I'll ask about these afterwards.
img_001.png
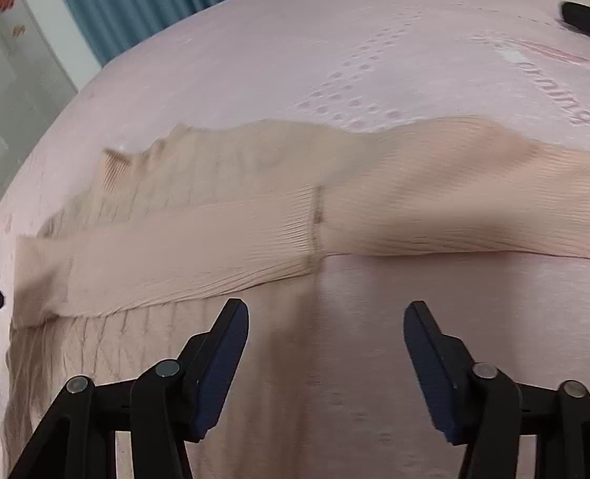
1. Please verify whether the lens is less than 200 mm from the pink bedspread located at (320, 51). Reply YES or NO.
NO
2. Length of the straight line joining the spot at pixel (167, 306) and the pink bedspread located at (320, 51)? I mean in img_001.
383 mm
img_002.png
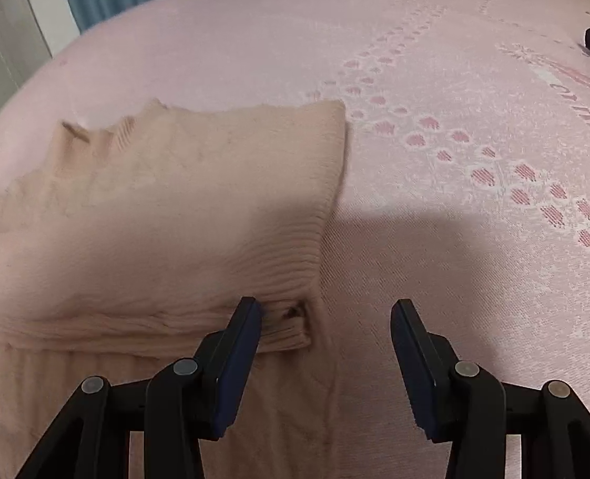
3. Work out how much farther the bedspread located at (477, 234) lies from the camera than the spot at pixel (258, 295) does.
21 mm
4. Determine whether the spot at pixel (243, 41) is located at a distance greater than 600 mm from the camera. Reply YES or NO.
NO
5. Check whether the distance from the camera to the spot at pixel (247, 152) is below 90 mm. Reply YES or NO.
NO
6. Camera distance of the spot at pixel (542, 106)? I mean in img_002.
207 mm
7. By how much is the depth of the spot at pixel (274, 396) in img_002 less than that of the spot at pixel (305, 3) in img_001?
506 mm
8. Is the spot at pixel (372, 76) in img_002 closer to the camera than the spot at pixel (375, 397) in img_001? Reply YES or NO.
NO
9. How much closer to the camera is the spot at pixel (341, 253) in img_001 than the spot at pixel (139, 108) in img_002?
104 mm
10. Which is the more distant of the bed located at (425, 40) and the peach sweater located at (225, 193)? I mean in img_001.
the bed
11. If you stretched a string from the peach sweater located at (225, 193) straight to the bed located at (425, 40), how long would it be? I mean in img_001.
326 mm
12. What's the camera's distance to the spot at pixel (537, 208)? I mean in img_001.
166 mm
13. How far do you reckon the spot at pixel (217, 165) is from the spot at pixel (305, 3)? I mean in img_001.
603 mm
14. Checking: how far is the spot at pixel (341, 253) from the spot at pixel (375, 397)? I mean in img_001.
90 mm
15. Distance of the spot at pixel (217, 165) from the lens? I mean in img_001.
290 mm
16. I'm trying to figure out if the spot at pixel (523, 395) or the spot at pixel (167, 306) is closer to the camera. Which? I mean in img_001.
the spot at pixel (523, 395)
